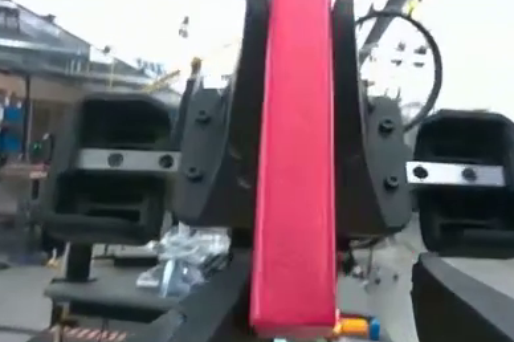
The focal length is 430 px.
| the red block at x=293, y=276 lateral offset from jaws | left 11 mm |
| sensor-to-red block at x=293, y=276 distance | 80 mm |
